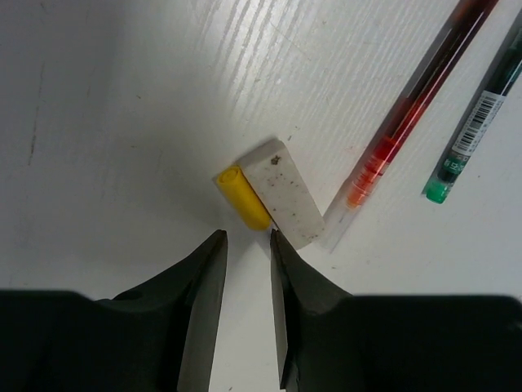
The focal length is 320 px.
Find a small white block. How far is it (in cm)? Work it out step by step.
Position in the image: (269, 167)
Edges: (265, 205), (304, 183)
Apparent size = √((304 - 265)² + (205 - 183)²) = 45 px
Physical size ≈ 2.0 cm
Distance = focal length × physical size / apparent size = 320 × 2.0 / 45 = 14.2 cm
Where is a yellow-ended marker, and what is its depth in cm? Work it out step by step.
Position in the image: (232, 183)
Edges: (233, 207), (255, 193)
Apparent size = √((255 - 233)² + (207 - 193)²) = 26 px
Physical size ≈ 1.1 cm
Distance = focal length × physical size / apparent size = 320 × 1.1 / 26 = 13.5 cm
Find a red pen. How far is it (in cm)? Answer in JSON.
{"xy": [470, 14], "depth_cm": 12.4}
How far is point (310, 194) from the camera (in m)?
0.144
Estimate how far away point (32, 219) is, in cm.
12.8
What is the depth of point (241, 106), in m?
0.125
